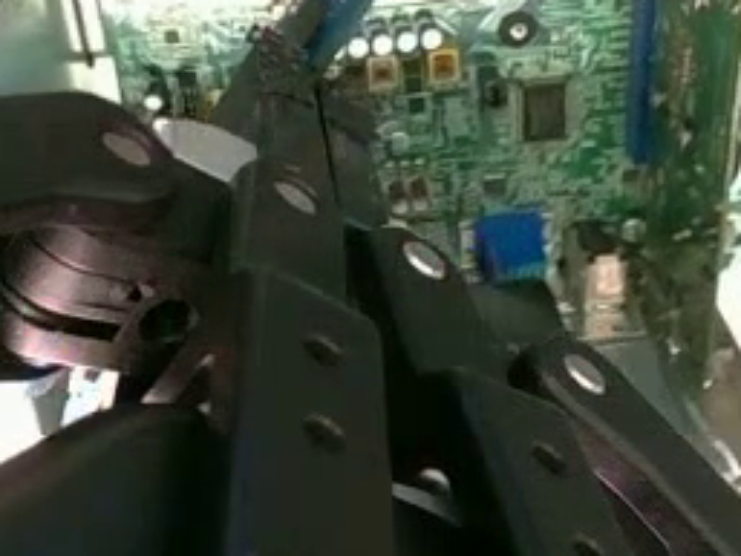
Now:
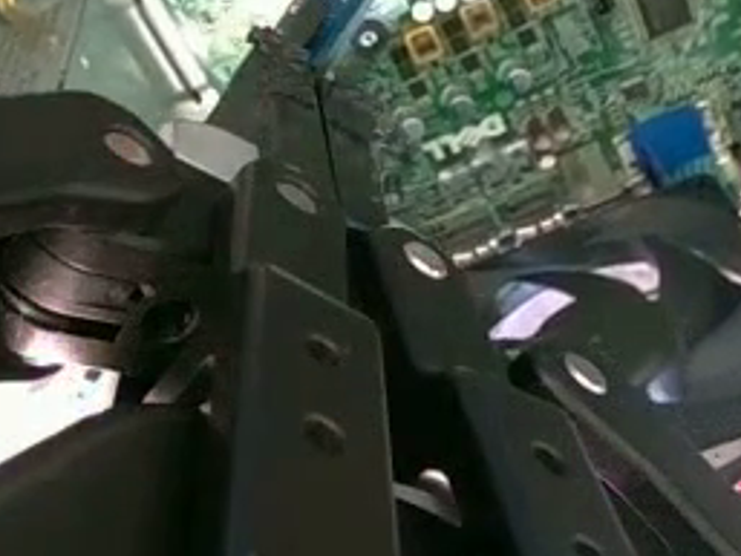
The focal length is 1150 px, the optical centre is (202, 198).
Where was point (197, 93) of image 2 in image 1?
[92, 57]
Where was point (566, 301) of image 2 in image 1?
hidden
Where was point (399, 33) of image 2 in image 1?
hidden
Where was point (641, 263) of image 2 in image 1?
hidden
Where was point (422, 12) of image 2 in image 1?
hidden
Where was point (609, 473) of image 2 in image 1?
on the gripper
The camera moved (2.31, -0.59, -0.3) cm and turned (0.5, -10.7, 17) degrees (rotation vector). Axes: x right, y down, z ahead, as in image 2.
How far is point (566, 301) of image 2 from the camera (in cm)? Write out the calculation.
Match in image 1: hidden, so can't triangulate
Estimated depth ~ 31.0 cm
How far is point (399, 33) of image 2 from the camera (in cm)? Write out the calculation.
Match in image 1: hidden, so can't triangulate
Estimated depth ~ 34.6 cm
